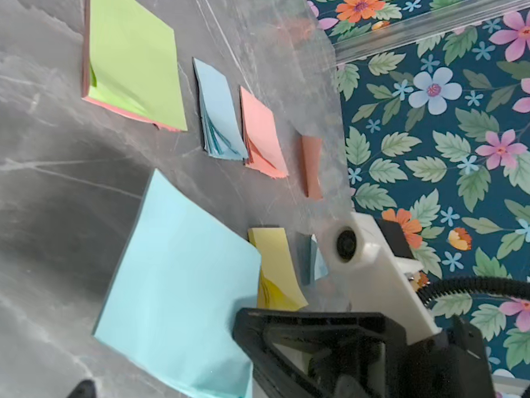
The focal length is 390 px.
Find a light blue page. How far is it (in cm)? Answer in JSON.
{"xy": [186, 278], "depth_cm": 16.6}
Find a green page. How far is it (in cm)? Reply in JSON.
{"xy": [135, 79], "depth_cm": 23.6}
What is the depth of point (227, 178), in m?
0.335
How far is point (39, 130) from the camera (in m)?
0.184
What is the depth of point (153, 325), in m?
0.147
